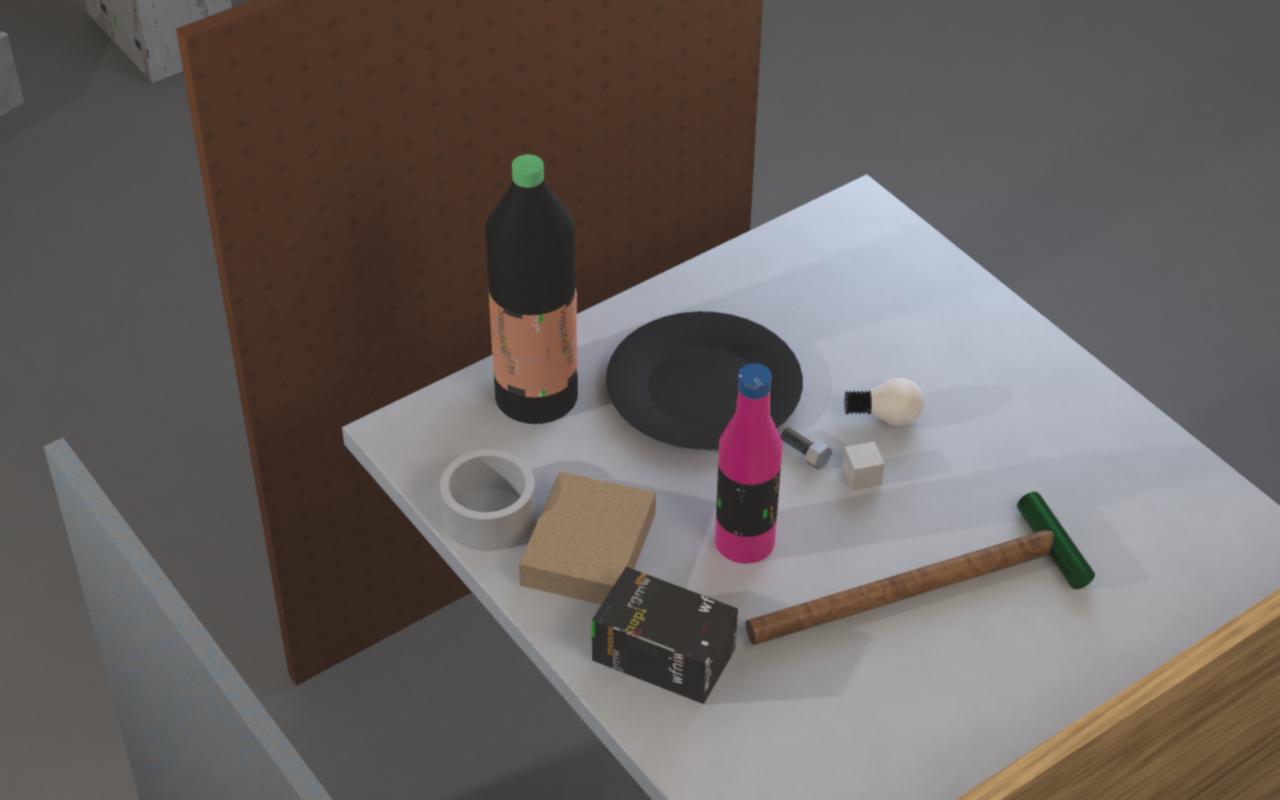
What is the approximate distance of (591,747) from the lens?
9.182 ft

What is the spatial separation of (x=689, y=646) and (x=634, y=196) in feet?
2.776

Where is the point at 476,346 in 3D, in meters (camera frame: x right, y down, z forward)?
(-0.201, -0.066, 2.676)

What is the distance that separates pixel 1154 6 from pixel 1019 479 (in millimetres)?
1988

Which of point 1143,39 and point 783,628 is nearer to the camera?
point 783,628

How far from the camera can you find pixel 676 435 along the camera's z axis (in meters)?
2.247

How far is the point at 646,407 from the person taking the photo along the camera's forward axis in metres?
2.281

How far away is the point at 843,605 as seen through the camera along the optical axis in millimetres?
2076

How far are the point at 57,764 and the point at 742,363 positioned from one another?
42.59 inches

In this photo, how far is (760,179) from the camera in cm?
360.7

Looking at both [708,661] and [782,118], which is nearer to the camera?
[708,661]

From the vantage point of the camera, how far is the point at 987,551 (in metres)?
2.121

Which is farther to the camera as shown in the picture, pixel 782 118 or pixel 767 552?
pixel 782 118

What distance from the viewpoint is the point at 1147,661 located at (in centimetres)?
206.0

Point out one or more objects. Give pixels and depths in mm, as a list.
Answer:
- block (863, 466): 2191 mm

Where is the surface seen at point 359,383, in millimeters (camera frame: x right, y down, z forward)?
(-333, -20, 2586)

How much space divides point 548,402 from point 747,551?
0.277m

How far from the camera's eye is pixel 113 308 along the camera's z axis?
337.6 centimetres
